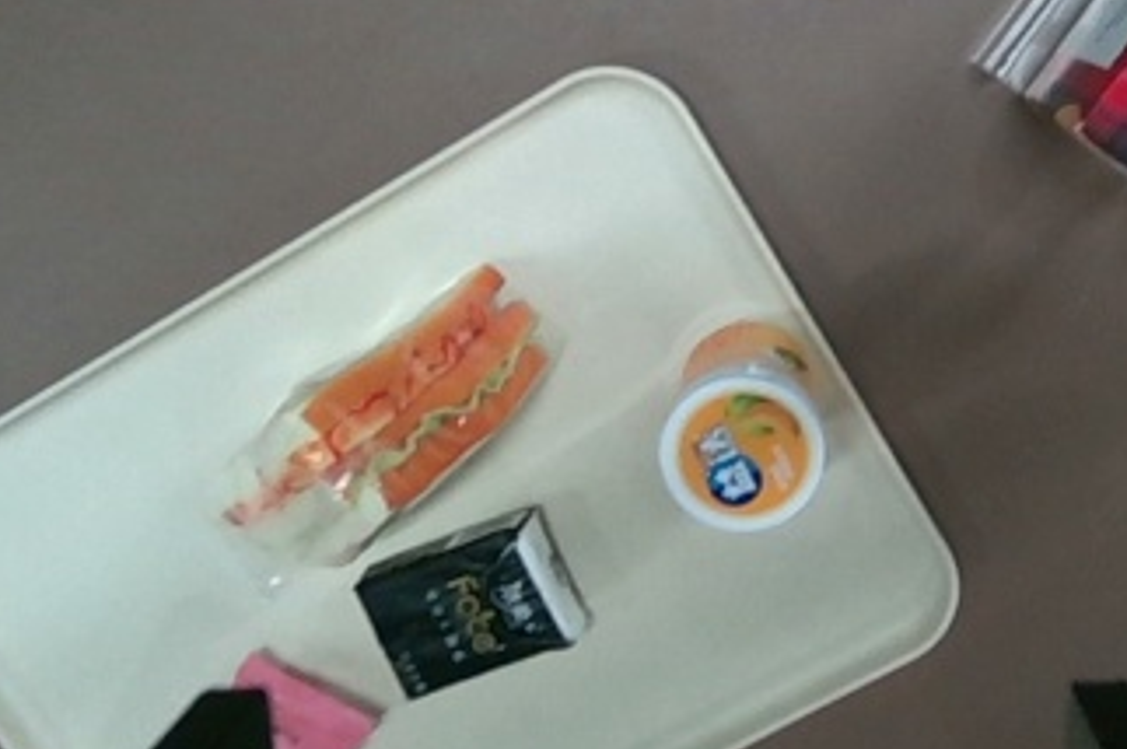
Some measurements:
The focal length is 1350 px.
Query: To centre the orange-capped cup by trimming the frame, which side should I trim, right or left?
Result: left
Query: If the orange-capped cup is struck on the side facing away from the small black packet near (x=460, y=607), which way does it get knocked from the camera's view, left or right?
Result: left
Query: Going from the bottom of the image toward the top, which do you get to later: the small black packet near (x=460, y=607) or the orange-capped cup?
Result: the orange-capped cup
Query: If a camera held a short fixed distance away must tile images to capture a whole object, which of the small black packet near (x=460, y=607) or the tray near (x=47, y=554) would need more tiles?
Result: the tray
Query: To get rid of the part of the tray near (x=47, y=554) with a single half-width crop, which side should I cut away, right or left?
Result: left
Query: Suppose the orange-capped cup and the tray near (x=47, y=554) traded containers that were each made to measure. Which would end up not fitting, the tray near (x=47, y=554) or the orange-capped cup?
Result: the tray
